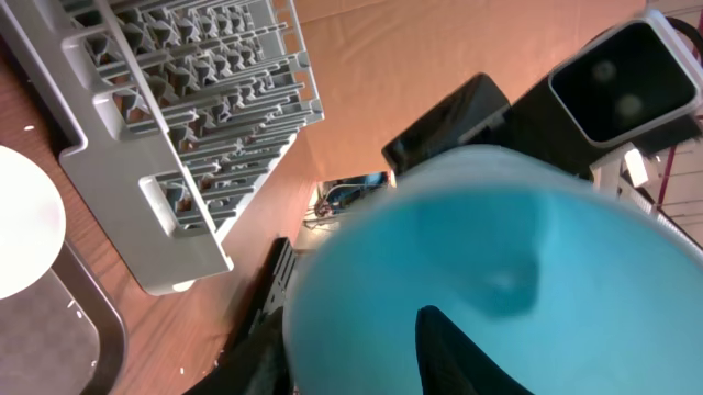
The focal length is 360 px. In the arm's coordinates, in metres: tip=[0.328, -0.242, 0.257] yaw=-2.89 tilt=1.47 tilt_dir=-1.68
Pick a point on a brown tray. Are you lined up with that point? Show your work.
Brown tray: pixel (62, 328)
Spot straight below the gripper: left of the image
Gap right in the image ≈ 0.112 m
Gap up in the image ≈ 0.068 m
Image right, in the arm's axes = (cos(yaw), sin(yaw)) = (cos(-2.89), sin(-2.89)) = (-0.969, -0.249)
Image up, in the arm's axes = (-sin(yaw), cos(yaw)) = (0.249, -0.969)
Move = gap right × image right + gap up × image up = 0.112 × (-0.969, -0.249) + 0.068 × (0.249, -0.969) = (-0.092, -0.094) m
Target = tip + move = (0.328, -0.242) + (-0.092, -0.094) = (0.236, -0.336) m
Distance to move = √((-0.092)² + (-0.094)²) = 0.132 m
Lined up (within 0.02 m)? 0.132 ≥ 0.02, so no
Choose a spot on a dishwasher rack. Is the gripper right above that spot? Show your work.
Dishwasher rack: pixel (174, 80)
Spot straight below the gripper: left of the image
Gap right in the image ≈ 0.069 m
Gap up in the image ≈ 0.359 m
Image right, in the arm's axes = (cos(yaw), sin(yaw)) = (cos(-2.89), sin(-2.89)) = (-0.969, -0.249)
Image up, in the arm's axes = (-sin(yaw), cos(yaw)) = (0.249, -0.969)
Move = gap right × image right + gap up × image up = 0.069 × (-0.969, -0.249) + 0.359 × (0.249, -0.969) = (0.023, -0.365) m
Target = tip + move = (0.328, -0.242) + (0.023, -0.365) = (0.351, -0.607) m
Distance to move = √(0.023² + (-0.365)²) = 0.366 m
Lined up (within 0.02 m)? 0.366 ≥ 0.02, so no
